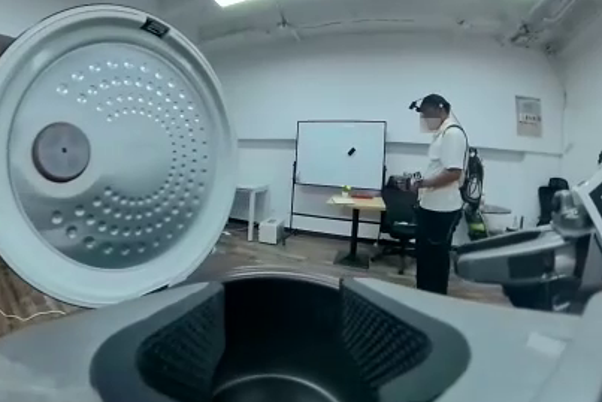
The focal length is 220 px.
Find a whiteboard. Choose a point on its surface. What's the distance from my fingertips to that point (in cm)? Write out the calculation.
Where the fingertips would meet: pixel (297, 273), depth ≈ 11.0 cm
Whiteboard: pixel (324, 144), depth ≈ 296.8 cm
Forward = object depth - fingertip depth = 296.8 - 11.0 = 285.8 cm
Right of the fingertips ≈ 57.1 cm
Down from the fingertips ≈ -39.4 cm
Total distance = sqrt(forward^2 + right^2 + down^2) = sqrt(285.8^2 + 57.1^2 + (-39.4)^2) = 294.1 cm
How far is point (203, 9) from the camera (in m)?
2.78
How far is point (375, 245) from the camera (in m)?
2.83
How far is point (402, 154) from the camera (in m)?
2.78
